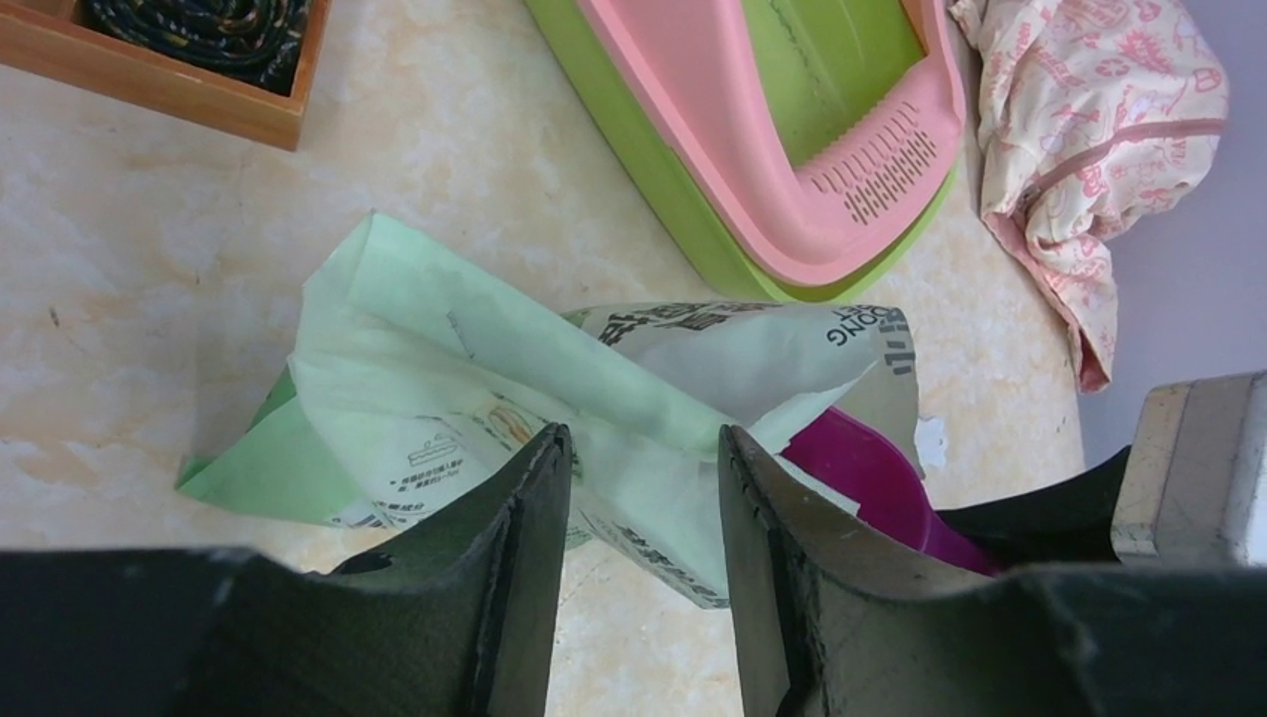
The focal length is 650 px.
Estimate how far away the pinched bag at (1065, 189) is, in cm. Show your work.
Actual size ≈ 22.4 cm
Edge pixels: (982, 202), (1209, 168)
Apparent size = √((1209 - 982)² + (202 - 168)²) = 230 px
Distance = focal length · actual size / apparent size = 650 · 22.4 / 230 = 63.3 cm
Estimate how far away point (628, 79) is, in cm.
35.8
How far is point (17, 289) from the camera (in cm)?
27.9
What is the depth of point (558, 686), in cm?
38.7
